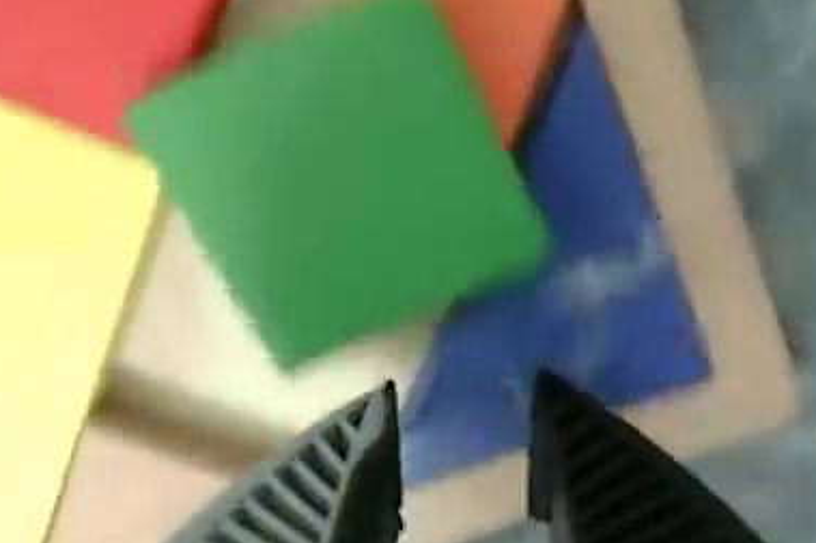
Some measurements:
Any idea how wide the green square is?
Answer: 3.5 cm
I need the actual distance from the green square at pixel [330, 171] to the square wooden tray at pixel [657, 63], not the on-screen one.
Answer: 4.0 cm
